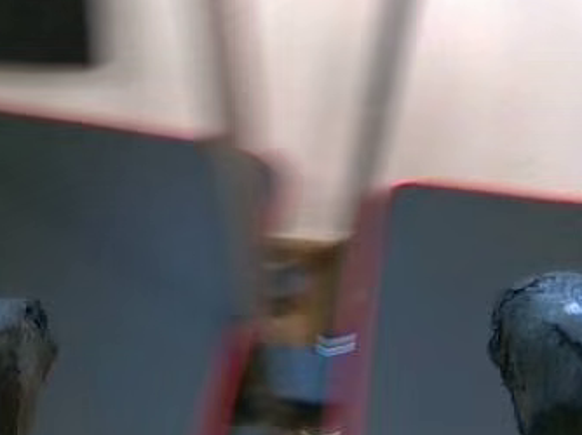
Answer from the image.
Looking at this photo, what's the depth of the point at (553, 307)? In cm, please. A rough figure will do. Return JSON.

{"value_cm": 9}

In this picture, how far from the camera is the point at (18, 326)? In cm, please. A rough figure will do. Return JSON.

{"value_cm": 9}

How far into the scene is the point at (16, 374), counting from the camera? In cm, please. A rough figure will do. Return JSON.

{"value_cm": 9}

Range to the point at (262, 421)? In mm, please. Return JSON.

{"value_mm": 390}

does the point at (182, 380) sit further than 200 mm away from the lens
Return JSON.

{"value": true}

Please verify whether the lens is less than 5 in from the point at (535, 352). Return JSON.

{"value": true}

